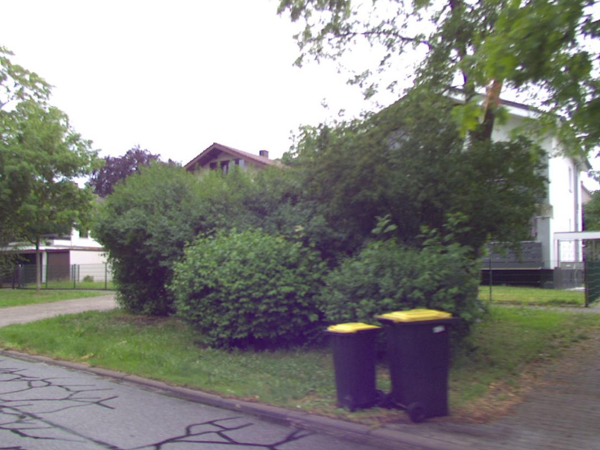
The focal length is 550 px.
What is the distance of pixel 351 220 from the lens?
419 inches

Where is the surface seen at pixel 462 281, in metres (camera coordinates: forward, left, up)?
(7.95, -2.29, -0.79)

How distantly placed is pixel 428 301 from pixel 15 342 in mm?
8178

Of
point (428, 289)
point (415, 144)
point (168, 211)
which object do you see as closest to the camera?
point (428, 289)

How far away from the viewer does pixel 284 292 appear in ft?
27.6

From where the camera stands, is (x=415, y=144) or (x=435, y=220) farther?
(x=435, y=220)

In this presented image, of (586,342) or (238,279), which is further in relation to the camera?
(586,342)

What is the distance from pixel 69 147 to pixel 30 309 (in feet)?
29.3

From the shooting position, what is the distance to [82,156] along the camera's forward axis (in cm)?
2466

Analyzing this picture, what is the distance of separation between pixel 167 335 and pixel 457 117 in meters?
7.23

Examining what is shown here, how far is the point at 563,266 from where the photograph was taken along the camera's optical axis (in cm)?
2529

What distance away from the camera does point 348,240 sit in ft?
31.3

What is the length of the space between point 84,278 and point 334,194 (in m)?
31.6

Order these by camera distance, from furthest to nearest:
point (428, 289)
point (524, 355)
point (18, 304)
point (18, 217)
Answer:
1. point (18, 217)
2. point (18, 304)
3. point (524, 355)
4. point (428, 289)

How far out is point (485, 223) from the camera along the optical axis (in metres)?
9.78

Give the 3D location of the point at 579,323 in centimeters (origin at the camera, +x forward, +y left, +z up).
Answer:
(1216, -598, -208)

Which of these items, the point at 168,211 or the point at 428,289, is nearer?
the point at 428,289

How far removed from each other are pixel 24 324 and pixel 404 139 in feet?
36.3

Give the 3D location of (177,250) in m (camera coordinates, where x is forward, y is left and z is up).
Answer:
(10.68, 2.45, -0.50)

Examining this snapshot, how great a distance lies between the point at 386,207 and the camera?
10.2m

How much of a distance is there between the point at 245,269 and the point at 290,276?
764mm

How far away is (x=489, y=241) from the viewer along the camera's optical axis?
34.7ft

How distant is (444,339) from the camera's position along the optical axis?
18.4 feet
